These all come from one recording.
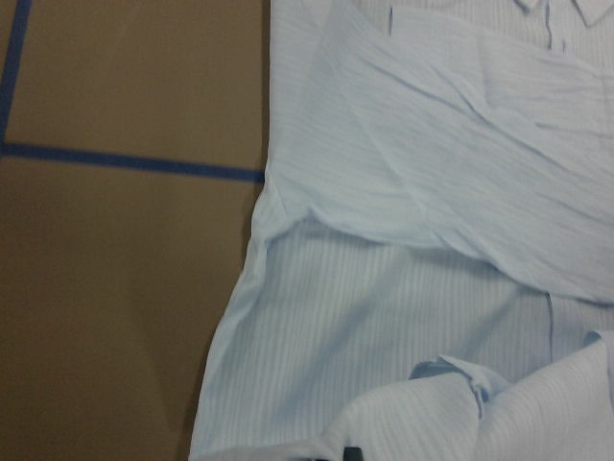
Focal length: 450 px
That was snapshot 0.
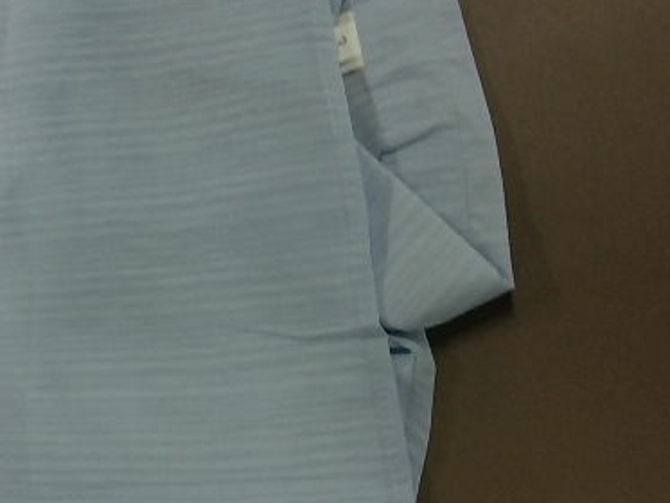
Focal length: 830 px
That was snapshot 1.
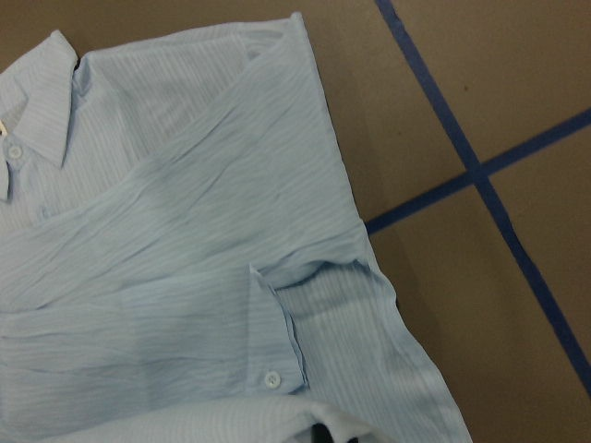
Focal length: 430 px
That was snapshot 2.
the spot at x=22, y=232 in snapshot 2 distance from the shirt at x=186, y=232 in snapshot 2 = 174 millimeters
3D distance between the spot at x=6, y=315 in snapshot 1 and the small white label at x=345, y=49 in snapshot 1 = 186 millimeters
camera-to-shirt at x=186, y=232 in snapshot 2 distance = 359 millimeters
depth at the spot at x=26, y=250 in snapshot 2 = 404 millimeters
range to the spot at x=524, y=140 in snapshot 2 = 291 millimeters
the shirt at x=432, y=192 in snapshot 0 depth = 355 millimeters
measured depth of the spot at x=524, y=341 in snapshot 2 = 287 millimeters
